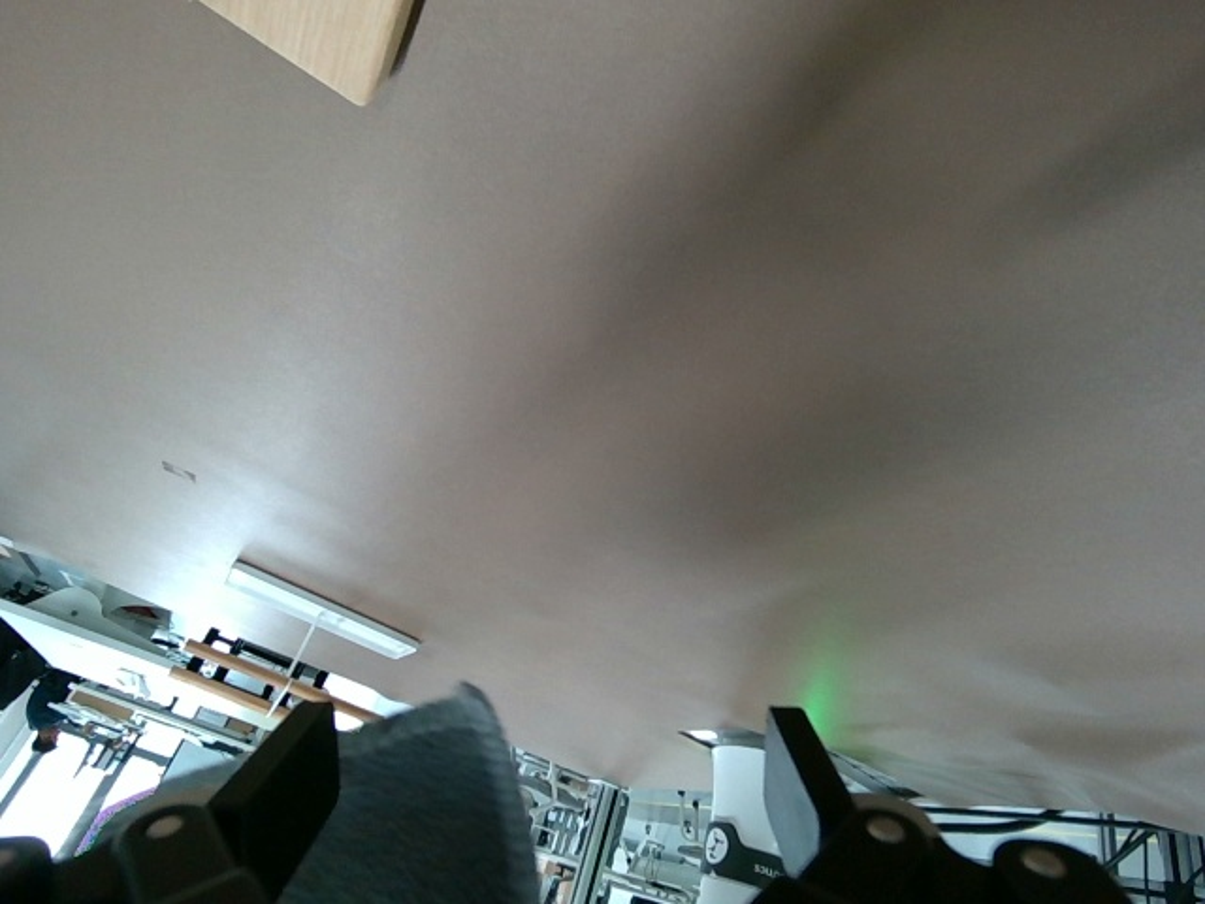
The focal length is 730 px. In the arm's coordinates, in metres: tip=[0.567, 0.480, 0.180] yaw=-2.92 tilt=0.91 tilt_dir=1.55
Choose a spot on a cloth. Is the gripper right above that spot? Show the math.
Cloth: pixel (424, 820)
Spot straight below the gripper: (716, 216)
Offset right in the image ≈ -0.023 m
Offset up in the image ≈ -0.009 m
Image right, in the arm's axes = (cos(yaw), sin(yaw)) = (cos(-2.92), sin(-2.92)) = (-0.976, -0.220)
Image up, in the arm's axes = (-sin(yaw), cos(yaw)) = (0.220, -0.976)
Move = offset right × image right + offset up × image up = -0.023 × (-0.976, -0.220) + (-0.009) × (0.220, -0.976) = (0.020, 0.014) m
New position = tip + move = (0.567, 0.480) + (0.020, 0.014) = (0.587, 0.494) m
Length of the move = √(0.020² + 0.014²) = 0.024 m
Lined up (within 0.02 m)? 0.024 ≥ 0.02, so no
